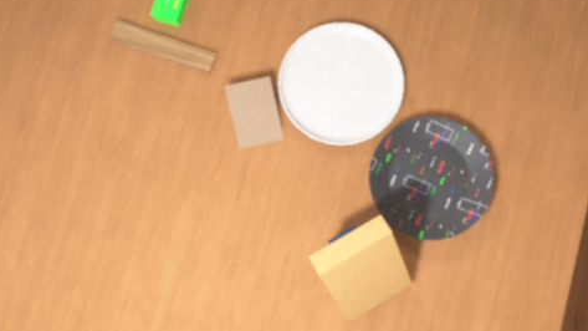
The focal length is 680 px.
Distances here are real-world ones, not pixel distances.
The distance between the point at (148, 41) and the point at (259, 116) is 22.0 centimetres.
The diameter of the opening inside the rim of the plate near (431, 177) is 19.2 centimetres.
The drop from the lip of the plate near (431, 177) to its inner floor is 1.7 centimetres.
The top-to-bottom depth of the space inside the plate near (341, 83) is 1.1 centimetres.
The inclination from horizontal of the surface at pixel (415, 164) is 0 deg.
